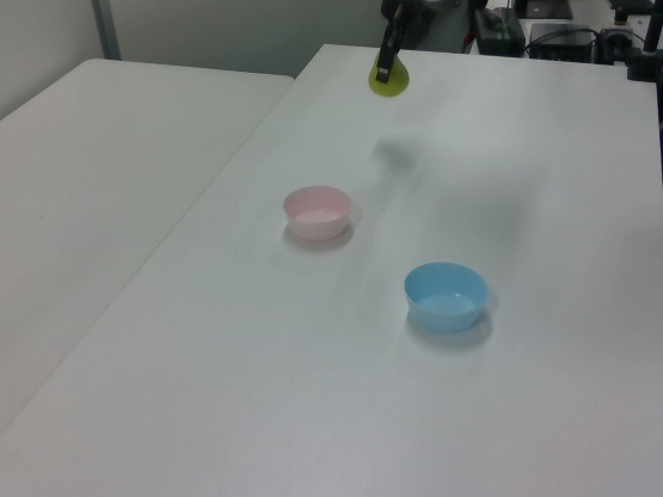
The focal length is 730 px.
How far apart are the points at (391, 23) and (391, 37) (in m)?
0.024
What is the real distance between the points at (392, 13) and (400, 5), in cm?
2.0
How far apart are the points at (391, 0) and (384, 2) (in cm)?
2.1
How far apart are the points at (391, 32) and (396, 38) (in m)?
0.013
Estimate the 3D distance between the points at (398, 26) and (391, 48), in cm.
3.9
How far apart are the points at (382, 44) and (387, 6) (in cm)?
6.4
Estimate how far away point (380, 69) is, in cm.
133.7
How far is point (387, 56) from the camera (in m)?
1.285
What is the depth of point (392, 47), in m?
1.265
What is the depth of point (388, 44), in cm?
126.5
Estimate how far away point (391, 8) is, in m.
1.249
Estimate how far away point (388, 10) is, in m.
1.253
